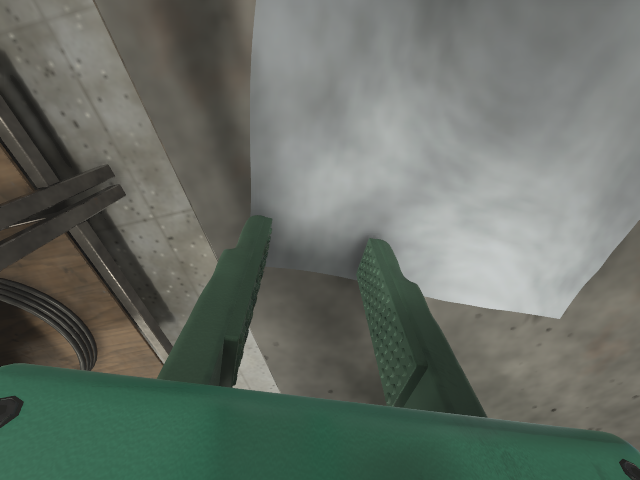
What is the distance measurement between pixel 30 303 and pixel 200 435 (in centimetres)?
118.7

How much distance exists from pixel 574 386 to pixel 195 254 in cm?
114.9

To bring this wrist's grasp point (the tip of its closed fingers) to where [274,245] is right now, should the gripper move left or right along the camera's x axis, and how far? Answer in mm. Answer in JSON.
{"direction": "left", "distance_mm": 21}

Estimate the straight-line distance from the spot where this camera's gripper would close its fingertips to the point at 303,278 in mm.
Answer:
25

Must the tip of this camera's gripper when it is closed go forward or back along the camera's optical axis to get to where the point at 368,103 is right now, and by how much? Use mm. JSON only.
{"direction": "back", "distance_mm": 32}

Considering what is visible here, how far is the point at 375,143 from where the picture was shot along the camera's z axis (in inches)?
4.76

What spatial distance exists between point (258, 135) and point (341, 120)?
0.035 meters

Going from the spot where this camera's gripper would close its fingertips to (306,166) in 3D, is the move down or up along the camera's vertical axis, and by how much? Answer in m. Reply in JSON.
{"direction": "up", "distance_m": 0.031}

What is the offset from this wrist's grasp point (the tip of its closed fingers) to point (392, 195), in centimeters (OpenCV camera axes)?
(3.6, -1.9, -1.3)

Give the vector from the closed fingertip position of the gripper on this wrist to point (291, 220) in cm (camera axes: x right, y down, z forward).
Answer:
(-1.2, -0.8, -0.9)

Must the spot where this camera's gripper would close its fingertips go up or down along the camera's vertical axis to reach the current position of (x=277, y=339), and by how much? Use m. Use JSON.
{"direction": "down", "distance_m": 0.063}

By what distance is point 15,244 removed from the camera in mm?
637

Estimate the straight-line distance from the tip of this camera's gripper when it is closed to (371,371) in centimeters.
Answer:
10.9

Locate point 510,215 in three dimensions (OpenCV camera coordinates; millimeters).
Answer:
(93, -12, 139)

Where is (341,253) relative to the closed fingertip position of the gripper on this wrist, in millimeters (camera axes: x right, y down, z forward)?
(13, 8, 1)

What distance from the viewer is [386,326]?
95 millimetres

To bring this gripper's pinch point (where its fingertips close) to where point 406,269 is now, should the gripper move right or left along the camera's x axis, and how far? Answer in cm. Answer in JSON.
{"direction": "right", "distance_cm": 4.8}

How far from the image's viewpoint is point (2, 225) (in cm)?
62.0

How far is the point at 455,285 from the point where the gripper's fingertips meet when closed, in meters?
0.082

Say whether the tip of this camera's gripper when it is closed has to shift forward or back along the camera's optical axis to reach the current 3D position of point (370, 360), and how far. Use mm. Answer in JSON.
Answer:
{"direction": "forward", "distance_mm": 43}
